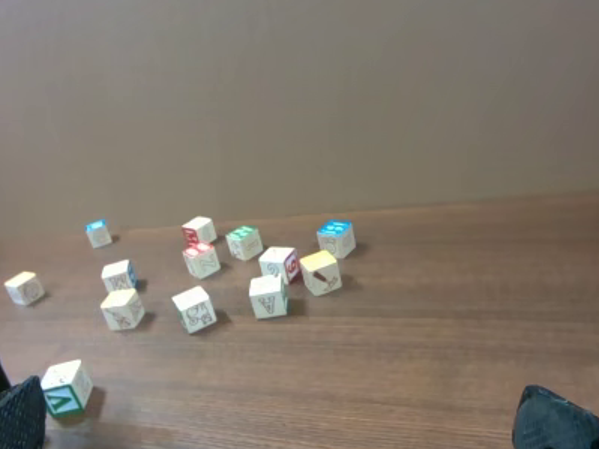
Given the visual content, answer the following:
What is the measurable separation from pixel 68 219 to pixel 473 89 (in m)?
0.640

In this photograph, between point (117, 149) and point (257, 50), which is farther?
point (117, 149)

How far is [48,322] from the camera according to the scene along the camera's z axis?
53.5 cm

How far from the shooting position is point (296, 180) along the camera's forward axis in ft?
2.125

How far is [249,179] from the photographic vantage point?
2.182 feet

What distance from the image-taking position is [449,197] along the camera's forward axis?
0.603 metres

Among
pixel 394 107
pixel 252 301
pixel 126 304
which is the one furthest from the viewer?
pixel 394 107

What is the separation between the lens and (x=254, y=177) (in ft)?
2.171

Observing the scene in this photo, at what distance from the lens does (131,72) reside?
63.6 centimetres

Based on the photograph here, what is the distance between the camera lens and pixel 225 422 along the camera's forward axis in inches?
13.56

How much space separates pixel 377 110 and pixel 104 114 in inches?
14.98

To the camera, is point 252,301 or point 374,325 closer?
point 374,325

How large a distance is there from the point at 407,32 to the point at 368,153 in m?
0.145

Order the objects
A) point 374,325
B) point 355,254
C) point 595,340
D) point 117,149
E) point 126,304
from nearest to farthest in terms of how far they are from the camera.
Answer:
point 595,340 < point 374,325 < point 126,304 < point 355,254 < point 117,149

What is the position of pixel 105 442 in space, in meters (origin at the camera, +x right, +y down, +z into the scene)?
(-0.143, 0.161, 0.351)

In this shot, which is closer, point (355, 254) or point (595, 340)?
point (595, 340)

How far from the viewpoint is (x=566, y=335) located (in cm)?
35.6

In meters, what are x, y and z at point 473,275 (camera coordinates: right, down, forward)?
(0.158, 0.047, 0.450)

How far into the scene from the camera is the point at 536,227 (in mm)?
505

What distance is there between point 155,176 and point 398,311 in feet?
1.415

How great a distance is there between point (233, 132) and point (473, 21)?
309 millimetres

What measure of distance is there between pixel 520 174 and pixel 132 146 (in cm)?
51.0

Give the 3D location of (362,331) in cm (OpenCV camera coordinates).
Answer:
(5.2, 8.9, 40.9)
